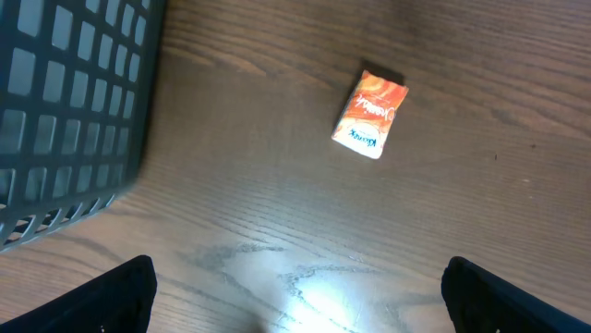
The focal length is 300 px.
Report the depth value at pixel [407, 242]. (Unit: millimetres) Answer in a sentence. Pixel [407, 242] sits 318 mm from the camera.
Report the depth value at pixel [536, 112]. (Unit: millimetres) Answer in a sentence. Pixel [536, 112] sits 302 mm from the camera.
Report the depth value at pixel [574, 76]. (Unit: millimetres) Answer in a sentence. Pixel [574, 76] sits 298 mm from the camera.
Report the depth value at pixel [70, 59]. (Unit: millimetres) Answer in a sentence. Pixel [70, 59] sits 206 mm from the camera.
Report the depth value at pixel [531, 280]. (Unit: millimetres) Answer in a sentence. Pixel [531, 280] sits 306 mm from the camera.
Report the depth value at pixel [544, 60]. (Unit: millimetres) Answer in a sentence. Pixel [544, 60] sits 301 mm from the camera.
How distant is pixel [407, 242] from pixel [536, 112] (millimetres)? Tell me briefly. Straight-line distance, pixel [536, 112] to pixel [407, 242]: 186 mm.
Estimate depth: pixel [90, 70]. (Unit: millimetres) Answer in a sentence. Measured from the camera, pixel [90, 70] is 228 mm away.
